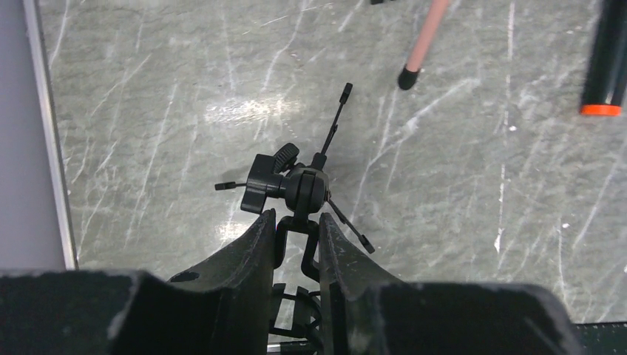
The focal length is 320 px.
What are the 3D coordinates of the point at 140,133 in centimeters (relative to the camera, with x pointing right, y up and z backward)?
(-19.0, 5.1, -35.0)

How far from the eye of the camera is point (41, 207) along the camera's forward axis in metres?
0.37

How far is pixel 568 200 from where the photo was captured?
387 millimetres

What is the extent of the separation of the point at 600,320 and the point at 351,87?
0.44 meters

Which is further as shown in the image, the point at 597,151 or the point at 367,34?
the point at 597,151

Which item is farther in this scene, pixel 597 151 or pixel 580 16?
pixel 597 151

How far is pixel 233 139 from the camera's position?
356mm

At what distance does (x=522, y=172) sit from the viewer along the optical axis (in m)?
0.38

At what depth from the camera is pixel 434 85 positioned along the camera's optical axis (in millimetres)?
358

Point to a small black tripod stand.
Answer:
[303, 188]

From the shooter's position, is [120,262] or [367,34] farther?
[120,262]

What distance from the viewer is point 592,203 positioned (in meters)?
0.39

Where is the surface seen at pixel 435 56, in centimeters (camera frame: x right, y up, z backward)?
(13.7, 13.7, -35.3)

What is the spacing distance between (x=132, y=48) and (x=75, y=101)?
85mm

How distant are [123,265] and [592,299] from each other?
588 mm

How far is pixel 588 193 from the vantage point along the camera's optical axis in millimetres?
387

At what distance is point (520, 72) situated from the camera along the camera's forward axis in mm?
361

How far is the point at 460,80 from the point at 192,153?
312 millimetres
